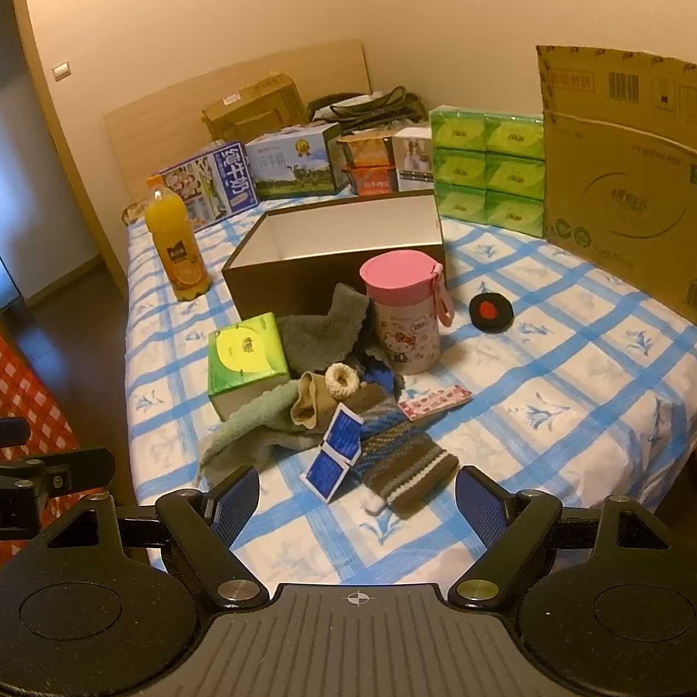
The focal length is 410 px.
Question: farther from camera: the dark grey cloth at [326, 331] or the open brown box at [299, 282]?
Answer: The farther one is the open brown box.

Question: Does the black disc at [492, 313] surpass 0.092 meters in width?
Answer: Nope

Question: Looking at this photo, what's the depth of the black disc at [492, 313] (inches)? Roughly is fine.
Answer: Around 23 inches.

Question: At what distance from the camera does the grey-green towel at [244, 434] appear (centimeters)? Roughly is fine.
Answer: It's about 44 centimeters away.

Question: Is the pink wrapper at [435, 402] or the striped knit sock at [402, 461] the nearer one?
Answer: The nearer one is the striped knit sock.

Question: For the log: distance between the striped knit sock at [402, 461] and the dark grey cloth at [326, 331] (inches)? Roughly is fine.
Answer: approx 8 inches

